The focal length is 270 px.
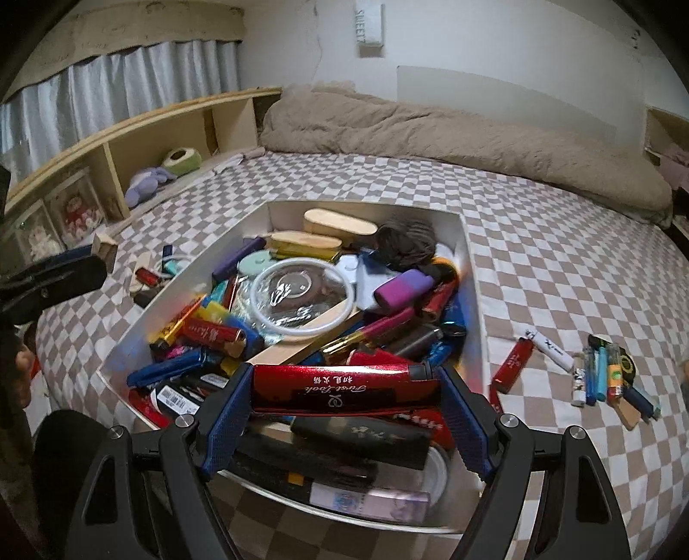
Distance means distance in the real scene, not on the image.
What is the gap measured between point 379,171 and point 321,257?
1.997 feet

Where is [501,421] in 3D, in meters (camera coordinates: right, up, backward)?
(0.050, -0.041, -0.070)

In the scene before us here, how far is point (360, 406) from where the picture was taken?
0.337 ft

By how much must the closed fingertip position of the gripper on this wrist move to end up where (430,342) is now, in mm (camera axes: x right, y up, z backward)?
(58, 4, -49)

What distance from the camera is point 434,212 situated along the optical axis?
11.65 inches

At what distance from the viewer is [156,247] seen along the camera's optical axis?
0.46 metres

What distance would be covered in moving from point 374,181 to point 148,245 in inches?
23.65

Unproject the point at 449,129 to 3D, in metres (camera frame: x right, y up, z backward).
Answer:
(0.389, 0.635, -0.808)

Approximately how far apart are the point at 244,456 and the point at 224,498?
10.0 cm

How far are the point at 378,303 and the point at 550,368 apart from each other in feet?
0.77

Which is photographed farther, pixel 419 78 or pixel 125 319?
pixel 419 78

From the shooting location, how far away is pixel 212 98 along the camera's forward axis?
0.67 meters

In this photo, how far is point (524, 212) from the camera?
546 millimetres

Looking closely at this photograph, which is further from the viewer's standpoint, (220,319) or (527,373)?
(527,373)

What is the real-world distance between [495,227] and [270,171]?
0.70 m

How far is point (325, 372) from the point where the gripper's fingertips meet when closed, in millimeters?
25

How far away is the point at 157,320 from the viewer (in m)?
0.20

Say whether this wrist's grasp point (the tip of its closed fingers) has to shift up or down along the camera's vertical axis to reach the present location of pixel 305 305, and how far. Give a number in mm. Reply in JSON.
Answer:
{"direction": "up", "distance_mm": 29}

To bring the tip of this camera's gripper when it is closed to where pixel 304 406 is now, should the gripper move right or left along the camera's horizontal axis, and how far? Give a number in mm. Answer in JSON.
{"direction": "left", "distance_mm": 19}

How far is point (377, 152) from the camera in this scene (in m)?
0.89

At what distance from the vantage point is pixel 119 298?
0.34 meters

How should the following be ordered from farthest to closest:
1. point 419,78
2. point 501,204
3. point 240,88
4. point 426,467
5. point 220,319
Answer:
point 240,88 → point 419,78 → point 501,204 → point 220,319 → point 426,467

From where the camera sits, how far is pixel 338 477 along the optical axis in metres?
0.11

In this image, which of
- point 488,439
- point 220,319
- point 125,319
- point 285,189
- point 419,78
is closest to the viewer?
point 488,439

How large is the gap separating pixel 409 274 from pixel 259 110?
4.070 feet

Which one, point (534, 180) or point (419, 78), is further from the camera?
point (419, 78)

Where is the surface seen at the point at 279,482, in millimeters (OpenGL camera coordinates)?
(-38, -105, -120)
